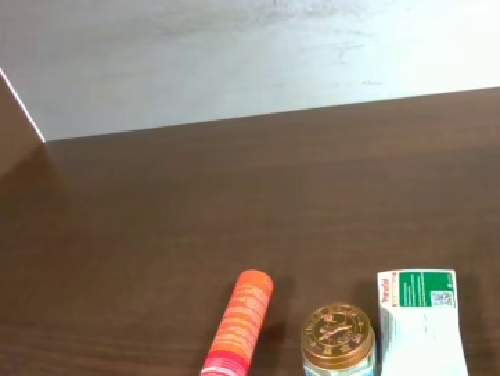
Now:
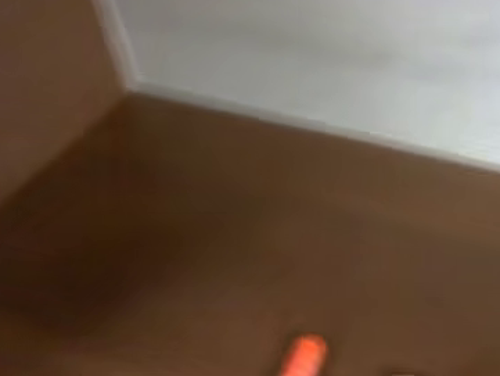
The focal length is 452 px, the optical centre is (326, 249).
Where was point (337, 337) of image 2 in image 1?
[289, 273]
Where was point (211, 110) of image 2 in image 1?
[127, 134]
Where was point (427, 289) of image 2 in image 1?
[386, 203]
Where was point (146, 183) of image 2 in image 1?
[58, 205]
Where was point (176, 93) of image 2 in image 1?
[90, 131]
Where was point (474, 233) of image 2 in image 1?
[425, 147]
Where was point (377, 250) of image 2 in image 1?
[321, 187]
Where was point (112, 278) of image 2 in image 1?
[16, 293]
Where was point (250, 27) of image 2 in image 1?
[139, 27]
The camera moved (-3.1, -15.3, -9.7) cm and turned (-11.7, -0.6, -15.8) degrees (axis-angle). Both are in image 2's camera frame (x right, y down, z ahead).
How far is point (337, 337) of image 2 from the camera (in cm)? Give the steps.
Match in image 1: (289, 273)
Lens distortion: small
Corrected for the turn = (289, 273) rotated by (11.7, 0.6, 15.8) degrees = (301, 171)
Shift in y = 171 − 337 = -166 px
Pixels from centre = 171 − 249 = -78 px
Depth = (focal length × move down − pixels from centre × move ahead) ÷ shift = (452 × (-15.3) − (-78) × (-9.7)) ÷ (-166) = (-6915.6 − 756.6) ÷ (-166) = -7672.2 ÷ (-166) = 46.2 cm
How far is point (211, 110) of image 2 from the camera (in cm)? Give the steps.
Match in image 1: (127, 134)
Lens distortion: small
Corrected for the turn = (127, 134) rotated by (11.7, 0.6, 15.8) degrees = (170, -25)
Shift in y = -25 − 110 = -135 px
Pixels from centre = -25 − 249 = -274 px
Depth = (focal length × move down − pixels from centre × move ahead) ÷ shift = (452 × (-15.3) − (-274) × (-9.7)) ÷ (-135) = (-6915.6 − 2657.8) ÷ (-135) = -9573.4 ÷ (-135) = 70.9 cm
